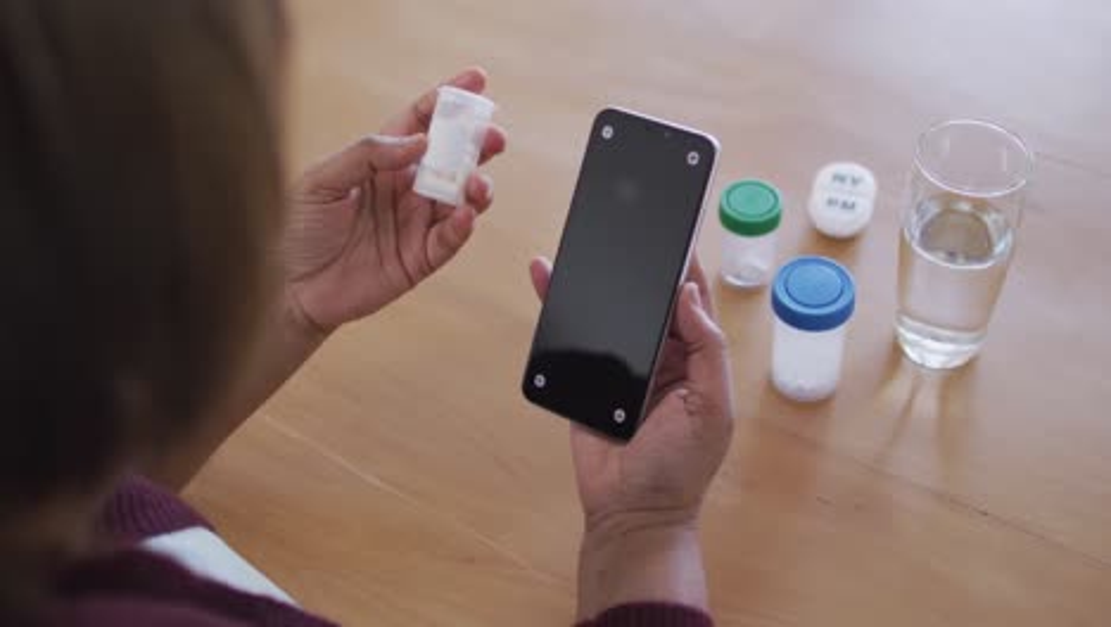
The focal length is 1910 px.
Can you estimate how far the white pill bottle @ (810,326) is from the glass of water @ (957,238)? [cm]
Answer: 10.6cm
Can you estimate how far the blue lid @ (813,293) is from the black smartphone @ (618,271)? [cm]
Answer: 9.9cm
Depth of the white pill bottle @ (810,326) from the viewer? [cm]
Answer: 96.1cm
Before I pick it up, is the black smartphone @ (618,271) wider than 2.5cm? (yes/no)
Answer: yes
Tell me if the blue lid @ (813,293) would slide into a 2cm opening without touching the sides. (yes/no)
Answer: no
